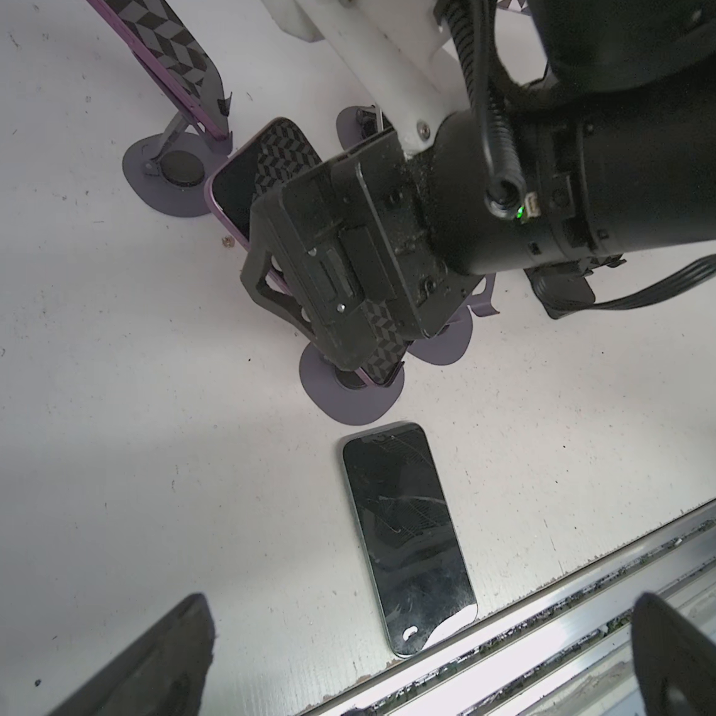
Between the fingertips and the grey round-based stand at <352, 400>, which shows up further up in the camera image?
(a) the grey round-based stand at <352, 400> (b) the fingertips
(a) the grey round-based stand at <352, 400>
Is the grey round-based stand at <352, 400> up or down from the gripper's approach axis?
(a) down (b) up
(a) down
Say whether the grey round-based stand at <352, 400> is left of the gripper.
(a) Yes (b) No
(a) Yes
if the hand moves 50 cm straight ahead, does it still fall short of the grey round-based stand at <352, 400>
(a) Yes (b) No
(b) No
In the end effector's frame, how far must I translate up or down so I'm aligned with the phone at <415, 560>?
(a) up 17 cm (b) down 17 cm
(b) down 17 cm
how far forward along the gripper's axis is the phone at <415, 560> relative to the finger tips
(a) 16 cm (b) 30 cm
(a) 16 cm
